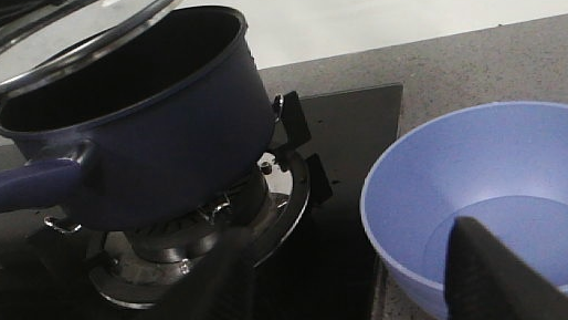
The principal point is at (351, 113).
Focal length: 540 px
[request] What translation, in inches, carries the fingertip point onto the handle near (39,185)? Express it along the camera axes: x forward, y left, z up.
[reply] (5.9, 6.0, -0.1)
